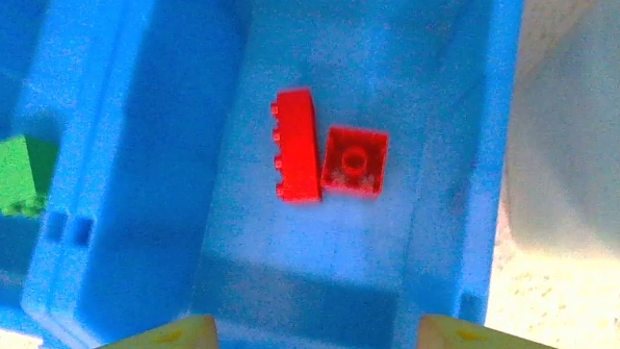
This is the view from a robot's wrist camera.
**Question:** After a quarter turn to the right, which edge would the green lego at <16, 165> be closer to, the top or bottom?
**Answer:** Top

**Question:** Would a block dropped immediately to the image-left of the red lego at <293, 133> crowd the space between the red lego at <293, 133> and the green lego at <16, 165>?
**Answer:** Yes

